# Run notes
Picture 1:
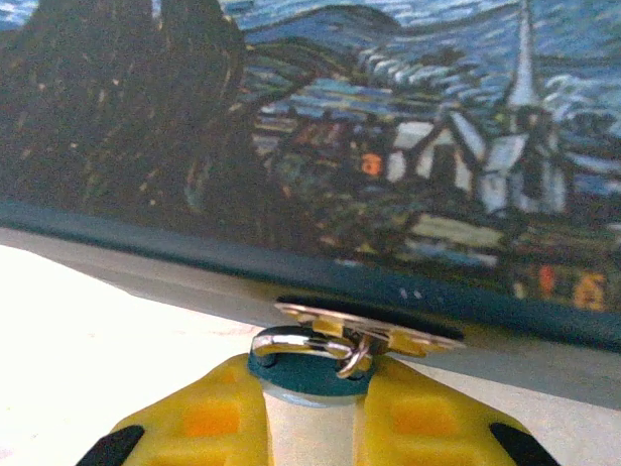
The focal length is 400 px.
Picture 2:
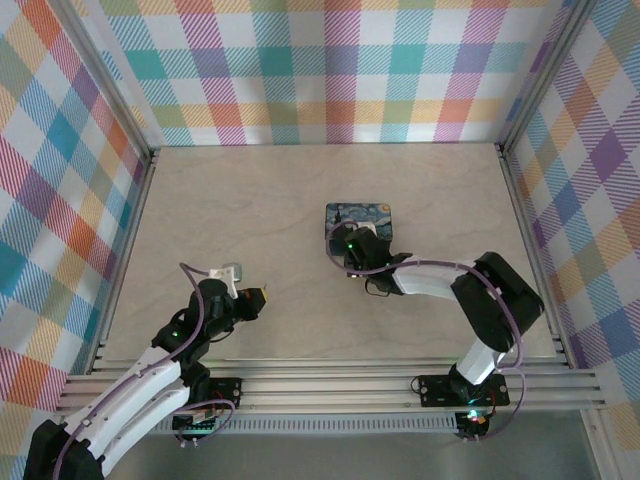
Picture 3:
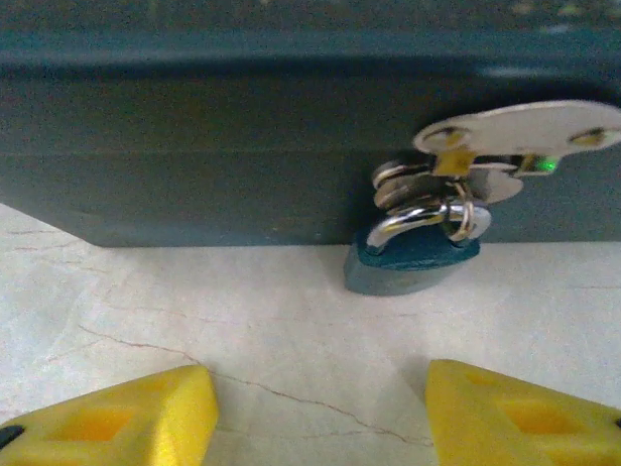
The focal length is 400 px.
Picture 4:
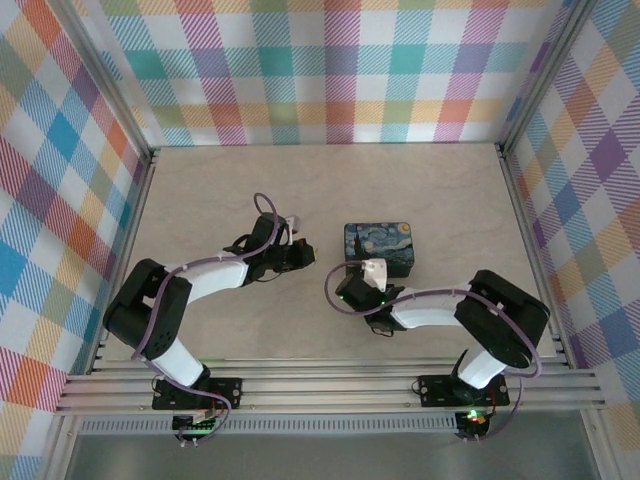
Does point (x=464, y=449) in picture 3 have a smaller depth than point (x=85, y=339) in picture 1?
Yes.
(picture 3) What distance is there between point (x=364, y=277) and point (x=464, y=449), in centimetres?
3.6
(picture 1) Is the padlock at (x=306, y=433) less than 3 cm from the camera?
No.
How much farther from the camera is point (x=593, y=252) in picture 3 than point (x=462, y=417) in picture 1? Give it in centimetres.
4.0
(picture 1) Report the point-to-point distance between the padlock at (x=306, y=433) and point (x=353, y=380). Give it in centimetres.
1.8
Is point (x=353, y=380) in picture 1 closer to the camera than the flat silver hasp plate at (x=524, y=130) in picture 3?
No.
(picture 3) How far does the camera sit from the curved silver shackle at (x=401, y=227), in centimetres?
6.5
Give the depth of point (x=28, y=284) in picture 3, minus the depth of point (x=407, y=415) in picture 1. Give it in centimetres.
3.2
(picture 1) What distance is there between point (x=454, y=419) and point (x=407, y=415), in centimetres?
0.8
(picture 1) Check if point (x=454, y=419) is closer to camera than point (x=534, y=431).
Yes.
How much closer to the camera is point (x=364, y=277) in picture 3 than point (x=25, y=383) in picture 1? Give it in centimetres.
5.4
